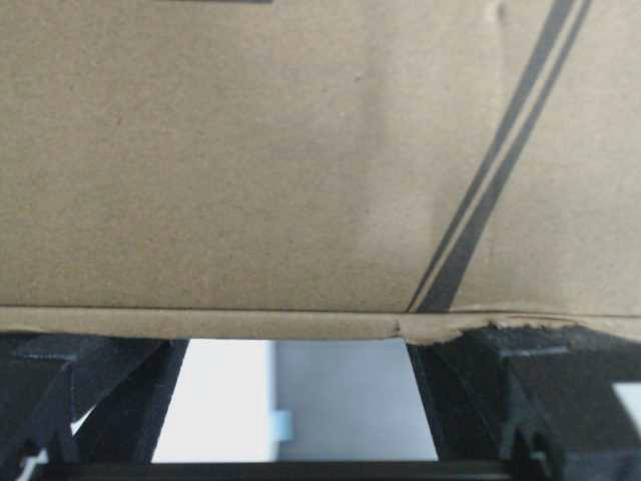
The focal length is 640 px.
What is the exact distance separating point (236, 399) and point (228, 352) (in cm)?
2.3

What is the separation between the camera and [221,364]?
0.991ft

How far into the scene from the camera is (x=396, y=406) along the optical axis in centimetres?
29.3

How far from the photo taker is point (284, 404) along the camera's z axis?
0.300 metres

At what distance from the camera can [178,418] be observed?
30.7 cm

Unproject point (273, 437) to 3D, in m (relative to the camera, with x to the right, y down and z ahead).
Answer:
(-0.017, 0.096, 0.304)

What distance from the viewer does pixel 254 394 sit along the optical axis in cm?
30.2

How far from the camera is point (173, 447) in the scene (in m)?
0.309

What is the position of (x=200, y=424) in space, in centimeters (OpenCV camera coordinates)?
(-5.2, 9.0, 30.6)

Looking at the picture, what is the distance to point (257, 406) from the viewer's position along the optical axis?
11.89 inches

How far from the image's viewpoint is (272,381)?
0.300 meters

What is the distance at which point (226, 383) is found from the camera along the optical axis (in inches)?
11.92

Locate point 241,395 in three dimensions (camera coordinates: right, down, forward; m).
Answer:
(-0.032, 0.075, 0.303)
